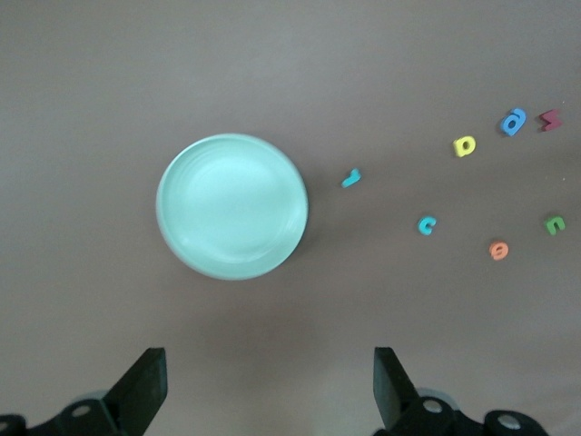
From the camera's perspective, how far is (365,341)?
1.844ft

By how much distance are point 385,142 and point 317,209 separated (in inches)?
5.11

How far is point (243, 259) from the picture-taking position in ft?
1.644

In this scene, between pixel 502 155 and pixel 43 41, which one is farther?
pixel 502 155

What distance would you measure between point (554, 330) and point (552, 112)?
0.349 meters

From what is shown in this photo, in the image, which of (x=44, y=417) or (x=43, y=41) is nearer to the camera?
(x=43, y=41)

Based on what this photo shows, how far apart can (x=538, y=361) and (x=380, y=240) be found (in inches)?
14.19

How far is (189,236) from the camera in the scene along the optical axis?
48.8 centimetres

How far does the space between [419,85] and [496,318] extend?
15.08 inches

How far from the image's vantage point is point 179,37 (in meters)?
0.430

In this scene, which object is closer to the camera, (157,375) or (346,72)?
(157,375)

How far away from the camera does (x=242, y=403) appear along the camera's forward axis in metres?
0.586

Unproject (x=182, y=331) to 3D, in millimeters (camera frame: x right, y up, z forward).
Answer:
(-173, -171, 544)

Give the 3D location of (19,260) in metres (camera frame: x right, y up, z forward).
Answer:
(-0.393, -0.055, 0.501)

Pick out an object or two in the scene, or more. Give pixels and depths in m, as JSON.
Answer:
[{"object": "green plate", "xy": [231, 206], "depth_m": 0.485}]

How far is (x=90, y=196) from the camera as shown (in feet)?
1.573

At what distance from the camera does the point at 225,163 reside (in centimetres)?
46.7

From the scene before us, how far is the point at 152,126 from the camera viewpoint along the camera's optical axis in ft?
1.501
